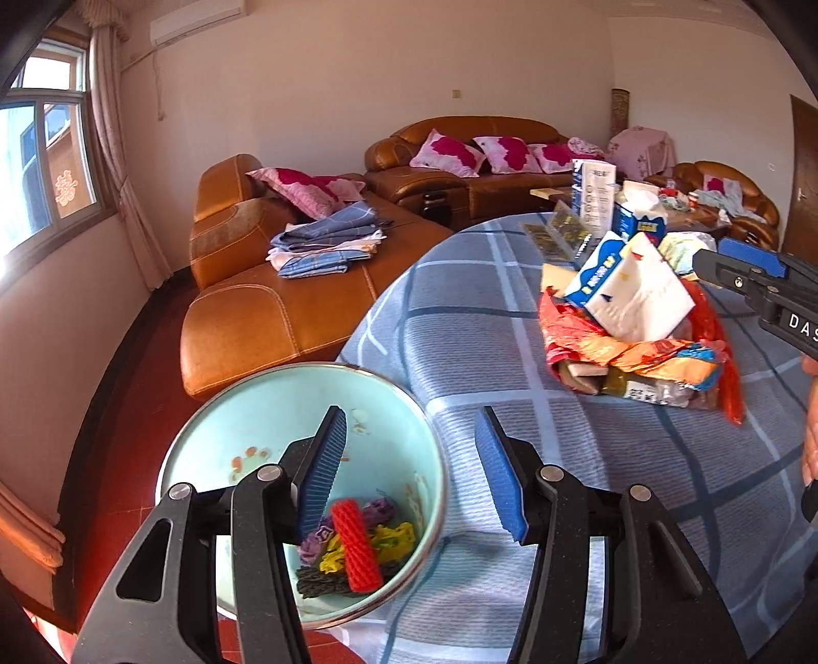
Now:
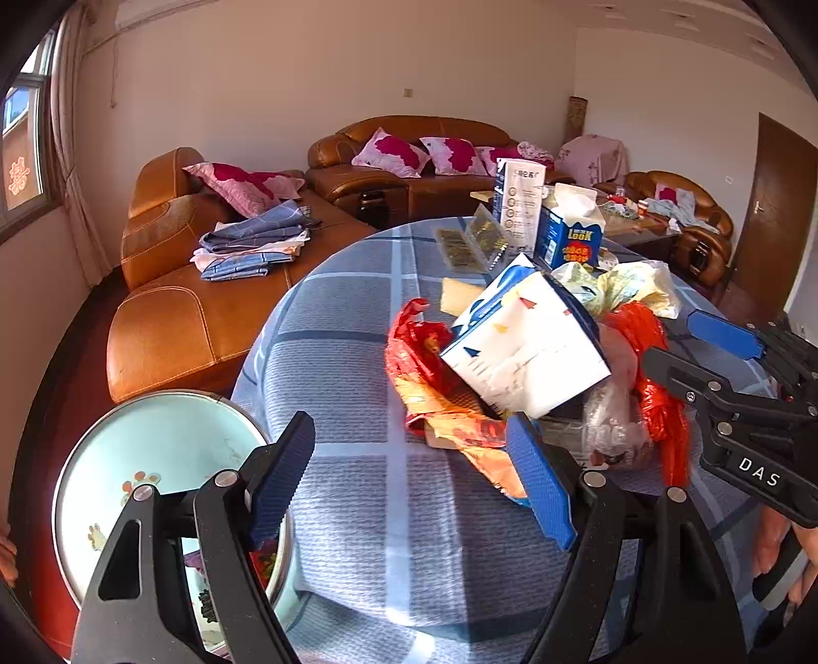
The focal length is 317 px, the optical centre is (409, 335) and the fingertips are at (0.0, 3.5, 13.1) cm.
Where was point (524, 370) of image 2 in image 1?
[640, 311]
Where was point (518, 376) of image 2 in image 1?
[636, 317]
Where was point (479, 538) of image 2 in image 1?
[613, 456]
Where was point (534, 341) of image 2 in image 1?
[644, 286]
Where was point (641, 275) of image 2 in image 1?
[692, 248]
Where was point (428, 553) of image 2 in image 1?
[578, 469]
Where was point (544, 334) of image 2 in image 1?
[650, 279]
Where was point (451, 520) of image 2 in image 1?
[591, 443]
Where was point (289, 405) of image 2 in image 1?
[438, 366]
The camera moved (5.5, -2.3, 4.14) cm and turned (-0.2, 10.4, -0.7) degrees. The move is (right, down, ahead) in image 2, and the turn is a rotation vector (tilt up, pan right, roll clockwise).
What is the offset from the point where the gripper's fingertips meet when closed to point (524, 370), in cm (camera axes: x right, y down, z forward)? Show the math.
Match in image 1: (640, 311)
Lens distortion: too large to triangulate
Depth ≈ 15.4 cm
Right of the camera ≈ 5.9 cm
Down from the camera ≈ 1.8 cm
Offset = (right, down, depth) − fingertips = (5.9, 1.8, 15.4) − (0.0, 3.5, 13.1) = (5.9, -1.7, 2.3) cm
Between the fingers? no
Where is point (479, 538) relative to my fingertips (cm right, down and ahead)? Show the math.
Match in image 1: (613, 456)
Lens distortion: large, but it mostly cancels out here
Corrected for the turn = (613, 456) rotated by (0.2, -10.4, 0.7) degrees = (538, 446)
Shift in y = 446 − 538 = -92 px
Pixels from centre = 446 − 335 = 111 px
Depth = (focal length × move down − pixels from centre × move ahead) / shift = (317 × (-2.3) − 111 × 4.14) / (-92) = (-729.1 − 459.54) / (-92) = -1188.64 / (-92) = 12.9 cm
Right of the camera ≈ 3.4 cm
Down from the camera ≈ 9.9 cm
Offset = (right, down, depth) − fingertips = (3.4, 9.9, 12.9) − (0.0, 3.5, 13.1) = (3.4, 6.4, -0.2) cm
Between the fingers? no
